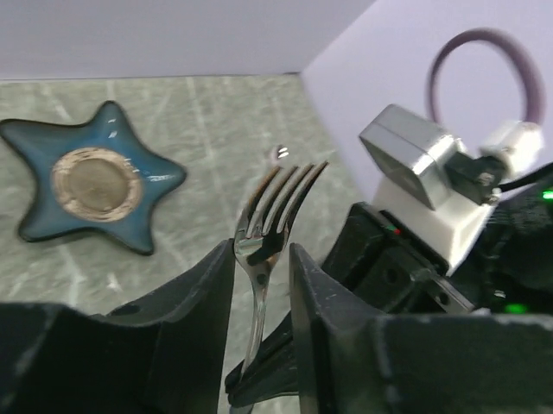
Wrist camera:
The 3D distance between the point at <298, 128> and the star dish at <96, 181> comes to 47 centimeters.
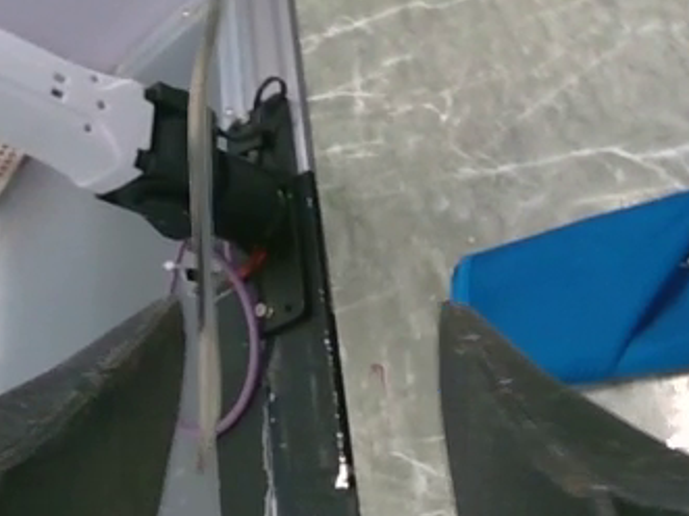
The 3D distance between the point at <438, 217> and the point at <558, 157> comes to 9 centimeters.
